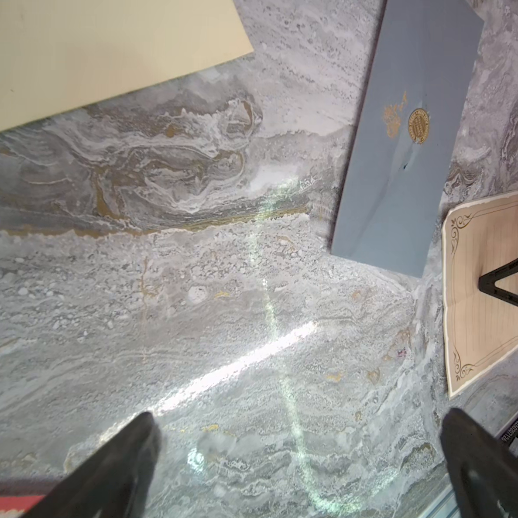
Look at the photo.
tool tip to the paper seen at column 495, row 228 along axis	23.3cm.
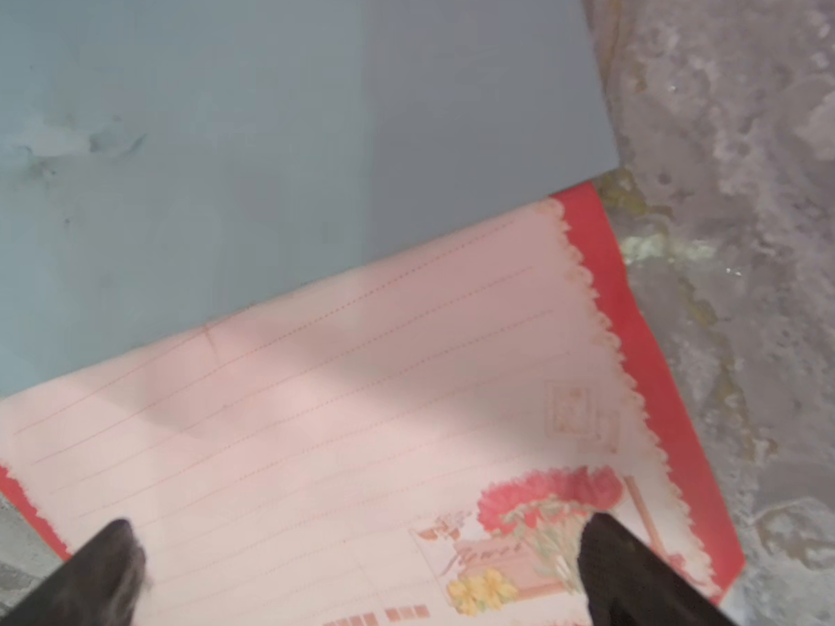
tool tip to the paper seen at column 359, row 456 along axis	2.0cm.
